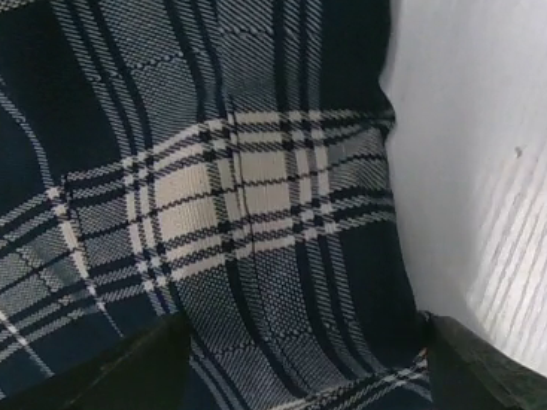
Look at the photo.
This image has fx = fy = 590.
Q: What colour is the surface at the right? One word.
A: White
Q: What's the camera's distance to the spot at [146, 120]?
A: 16.0 cm
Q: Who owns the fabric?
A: The photo can't show who owns it.
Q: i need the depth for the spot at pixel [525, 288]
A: 16.9 cm
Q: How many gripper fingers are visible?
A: Two
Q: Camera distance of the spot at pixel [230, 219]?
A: 15.9 cm
